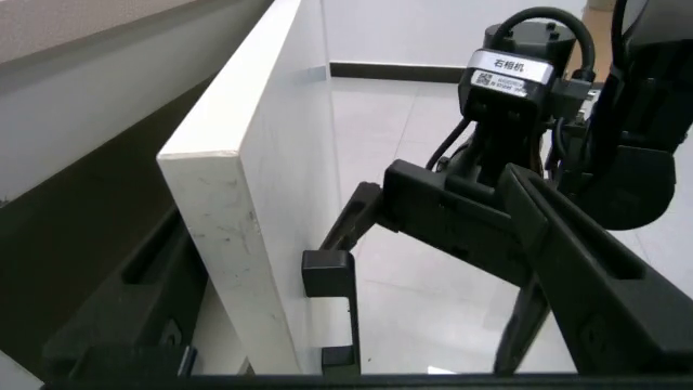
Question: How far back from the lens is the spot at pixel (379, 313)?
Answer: 718 mm

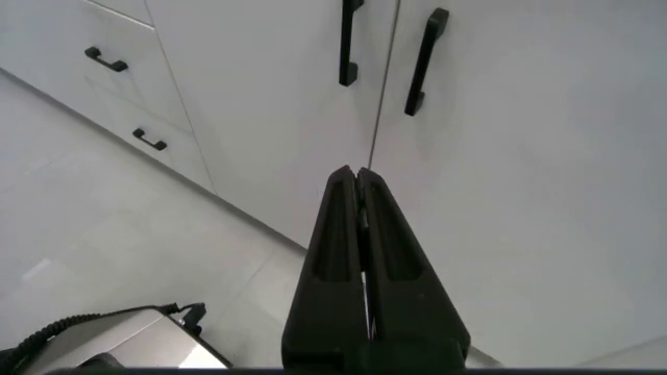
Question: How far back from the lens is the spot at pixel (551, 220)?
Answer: 342 mm

